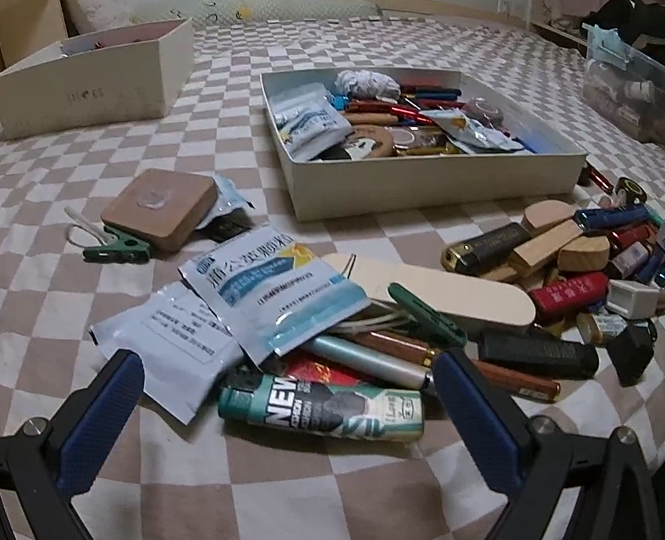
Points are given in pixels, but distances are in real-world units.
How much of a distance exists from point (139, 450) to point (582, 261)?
0.283 metres

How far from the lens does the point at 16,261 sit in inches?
7.05

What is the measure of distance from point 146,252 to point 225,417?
0.419 ft

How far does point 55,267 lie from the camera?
7.22 inches

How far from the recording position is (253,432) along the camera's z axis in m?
0.130

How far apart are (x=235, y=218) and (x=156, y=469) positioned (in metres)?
0.181

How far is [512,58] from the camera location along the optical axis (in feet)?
2.557

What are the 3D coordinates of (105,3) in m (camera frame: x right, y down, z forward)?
(-0.620, -0.766, 0.602)

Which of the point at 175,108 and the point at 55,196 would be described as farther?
the point at 175,108

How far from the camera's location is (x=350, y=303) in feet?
0.546

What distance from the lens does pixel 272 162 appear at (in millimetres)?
311

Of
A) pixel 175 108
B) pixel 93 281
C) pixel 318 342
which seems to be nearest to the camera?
pixel 318 342

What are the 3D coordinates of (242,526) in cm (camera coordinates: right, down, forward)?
(-2.9, 9.7, 10.0)

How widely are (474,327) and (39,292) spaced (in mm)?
267

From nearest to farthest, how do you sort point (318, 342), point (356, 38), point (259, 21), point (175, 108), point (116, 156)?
1. point (318, 342)
2. point (116, 156)
3. point (175, 108)
4. point (356, 38)
5. point (259, 21)

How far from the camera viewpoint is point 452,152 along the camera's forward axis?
0.961 feet

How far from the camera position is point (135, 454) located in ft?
0.370

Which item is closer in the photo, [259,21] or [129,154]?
[129,154]

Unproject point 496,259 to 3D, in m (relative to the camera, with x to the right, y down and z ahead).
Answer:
(0.110, -0.006, 0.213)

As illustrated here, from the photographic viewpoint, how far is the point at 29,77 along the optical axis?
0.289m

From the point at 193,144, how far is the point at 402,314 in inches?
11.46

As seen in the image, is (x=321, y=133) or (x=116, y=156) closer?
(x=321, y=133)

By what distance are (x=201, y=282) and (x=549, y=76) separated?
1010 millimetres
